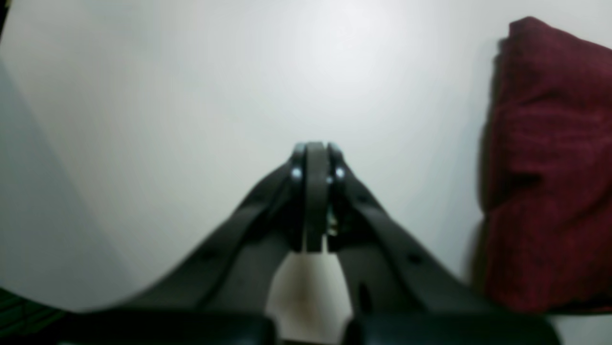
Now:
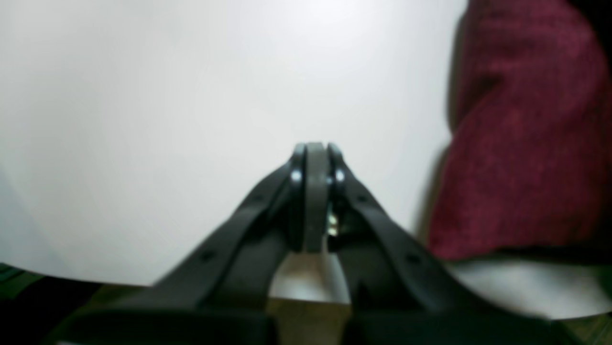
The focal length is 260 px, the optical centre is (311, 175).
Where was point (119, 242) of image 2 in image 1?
hidden
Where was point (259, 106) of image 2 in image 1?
hidden
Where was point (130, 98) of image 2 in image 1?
[217, 181]
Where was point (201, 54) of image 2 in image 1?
[275, 150]
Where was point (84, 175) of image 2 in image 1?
[173, 239]
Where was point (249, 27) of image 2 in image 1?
[312, 131]
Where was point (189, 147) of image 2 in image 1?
hidden
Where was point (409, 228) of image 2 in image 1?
hidden
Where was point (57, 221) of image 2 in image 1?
[144, 277]
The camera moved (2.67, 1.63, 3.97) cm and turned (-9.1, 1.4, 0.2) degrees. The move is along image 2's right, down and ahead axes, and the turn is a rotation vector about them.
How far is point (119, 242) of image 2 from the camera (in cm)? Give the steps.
Same point in image 1: hidden, so can't triangulate
Depth: about 15.1 cm
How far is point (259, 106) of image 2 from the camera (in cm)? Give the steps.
Same point in image 1: hidden, so can't triangulate
Depth: about 13.3 cm
